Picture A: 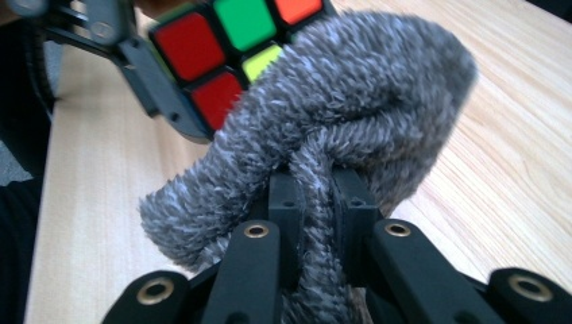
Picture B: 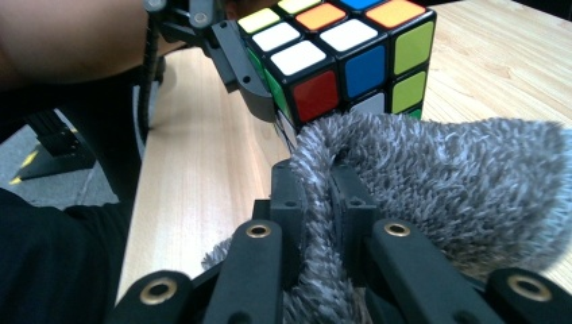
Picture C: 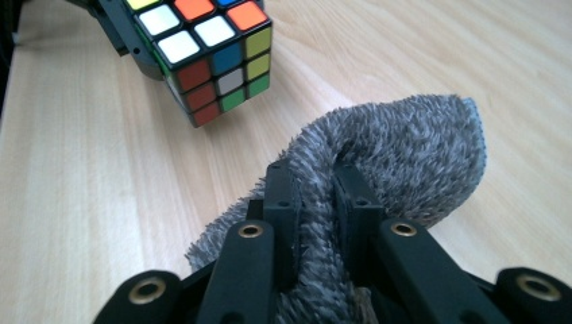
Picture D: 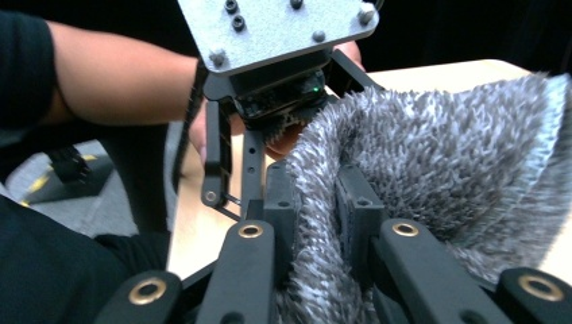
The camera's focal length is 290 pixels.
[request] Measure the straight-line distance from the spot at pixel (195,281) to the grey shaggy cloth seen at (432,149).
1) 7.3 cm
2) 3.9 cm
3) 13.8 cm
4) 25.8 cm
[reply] 1
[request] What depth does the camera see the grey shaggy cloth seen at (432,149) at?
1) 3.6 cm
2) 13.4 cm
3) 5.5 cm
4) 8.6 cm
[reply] 4
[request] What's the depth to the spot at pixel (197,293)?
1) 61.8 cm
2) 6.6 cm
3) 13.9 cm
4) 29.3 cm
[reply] 2
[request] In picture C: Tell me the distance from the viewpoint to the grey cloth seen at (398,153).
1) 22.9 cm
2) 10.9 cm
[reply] 2
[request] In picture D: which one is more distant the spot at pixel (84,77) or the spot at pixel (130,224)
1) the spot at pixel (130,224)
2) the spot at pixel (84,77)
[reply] 1
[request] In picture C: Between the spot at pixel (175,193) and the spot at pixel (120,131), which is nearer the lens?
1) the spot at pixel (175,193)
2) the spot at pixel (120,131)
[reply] 1
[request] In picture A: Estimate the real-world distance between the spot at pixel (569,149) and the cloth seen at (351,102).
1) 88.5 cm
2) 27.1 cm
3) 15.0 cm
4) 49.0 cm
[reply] 2
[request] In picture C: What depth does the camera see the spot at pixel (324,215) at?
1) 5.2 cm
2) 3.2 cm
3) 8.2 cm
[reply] 3
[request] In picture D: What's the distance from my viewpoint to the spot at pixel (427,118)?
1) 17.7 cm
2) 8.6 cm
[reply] 2
